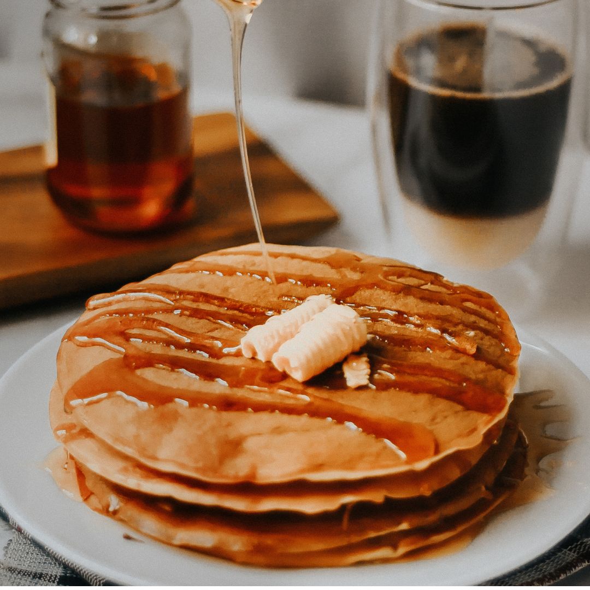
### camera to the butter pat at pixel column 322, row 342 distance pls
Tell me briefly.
0.406 metres or so.

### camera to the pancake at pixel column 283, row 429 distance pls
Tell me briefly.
0.393 metres or so.

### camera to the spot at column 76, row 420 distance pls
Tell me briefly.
0.412 metres or so.

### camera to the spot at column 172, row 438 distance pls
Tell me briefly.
0.389 metres or so.

